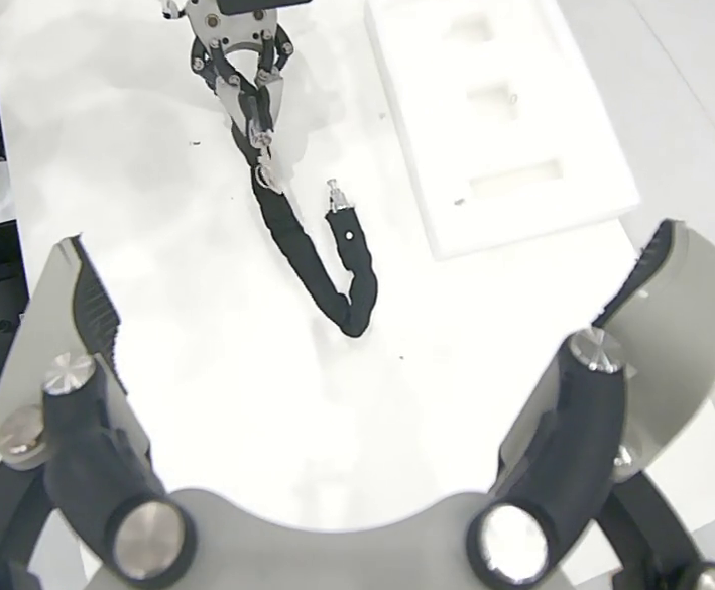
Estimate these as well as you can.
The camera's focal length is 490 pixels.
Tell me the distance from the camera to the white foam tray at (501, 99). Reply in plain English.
The white foam tray at (501, 99) has a depth from the camera of 48.7 cm.

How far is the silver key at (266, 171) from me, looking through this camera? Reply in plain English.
Along the camera's viewing axis, the silver key at (266, 171) is 42.5 cm out.

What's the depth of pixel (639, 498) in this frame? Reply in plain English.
Pixel (639, 498) lies at roughly 8.7 cm from the camera.

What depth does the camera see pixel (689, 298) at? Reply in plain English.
The picture puts pixel (689, 298) at a depth of 8.5 cm.

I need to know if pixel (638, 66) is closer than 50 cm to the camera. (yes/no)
no

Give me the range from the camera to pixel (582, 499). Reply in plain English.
Pixel (582, 499) sits 7.1 cm from the camera.

